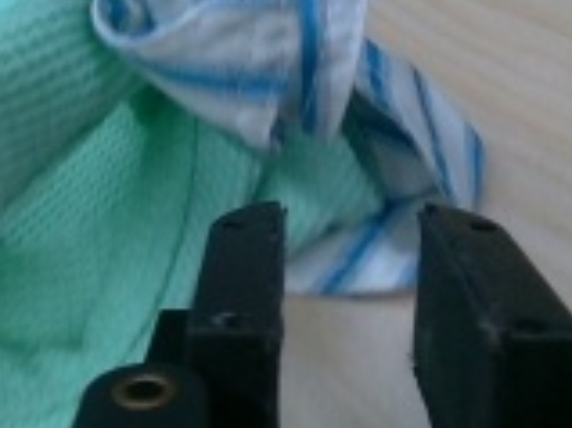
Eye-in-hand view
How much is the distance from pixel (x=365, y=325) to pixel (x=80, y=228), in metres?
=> 0.056 m
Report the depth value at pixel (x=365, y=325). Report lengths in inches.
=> 5.8 in
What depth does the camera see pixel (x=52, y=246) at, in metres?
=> 0.143 m
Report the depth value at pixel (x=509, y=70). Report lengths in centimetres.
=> 17.7 cm
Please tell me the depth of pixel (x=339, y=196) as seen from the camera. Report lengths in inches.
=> 5.6 in
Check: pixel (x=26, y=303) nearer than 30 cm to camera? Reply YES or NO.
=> YES
